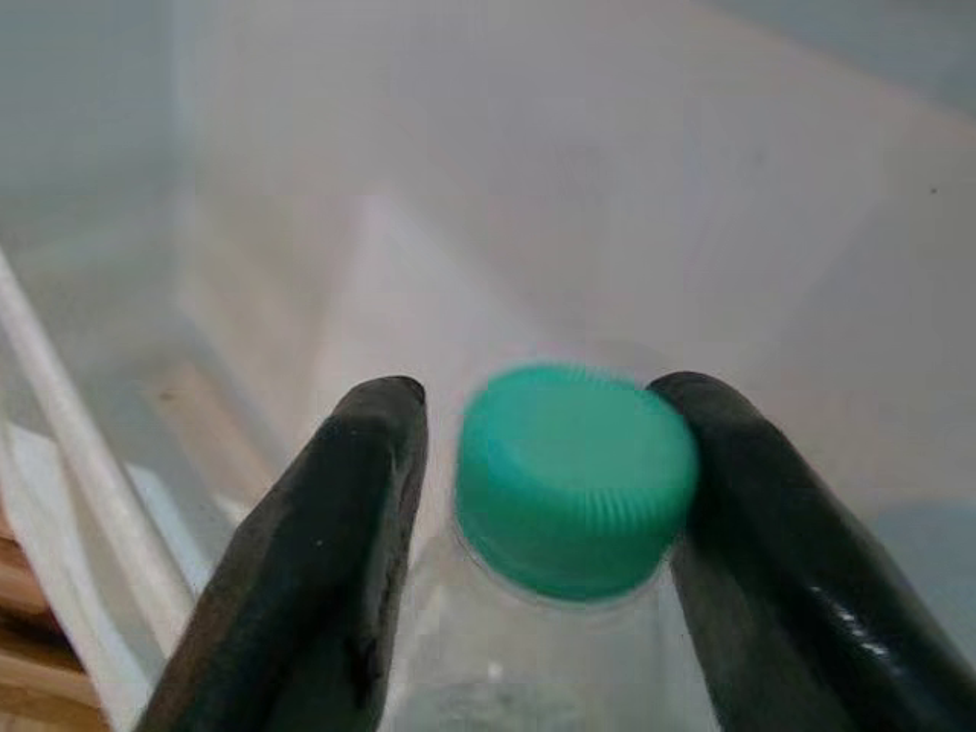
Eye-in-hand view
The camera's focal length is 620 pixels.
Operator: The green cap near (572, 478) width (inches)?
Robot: 1.2
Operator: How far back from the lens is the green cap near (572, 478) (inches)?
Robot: 2.9
